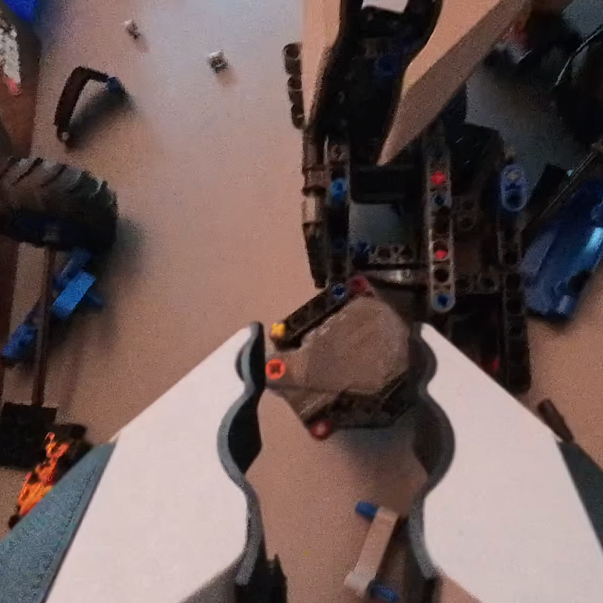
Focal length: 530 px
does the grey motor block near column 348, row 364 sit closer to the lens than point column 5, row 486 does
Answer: Yep
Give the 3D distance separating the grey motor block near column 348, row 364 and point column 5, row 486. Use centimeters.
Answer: Approximately 19.5 cm
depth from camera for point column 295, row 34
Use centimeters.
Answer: Approximately 29.5 cm
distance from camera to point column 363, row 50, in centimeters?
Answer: Approximately 17.5 cm
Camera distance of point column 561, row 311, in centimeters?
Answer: Approximately 18.5 cm
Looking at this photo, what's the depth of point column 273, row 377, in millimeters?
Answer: Approximately 168 mm
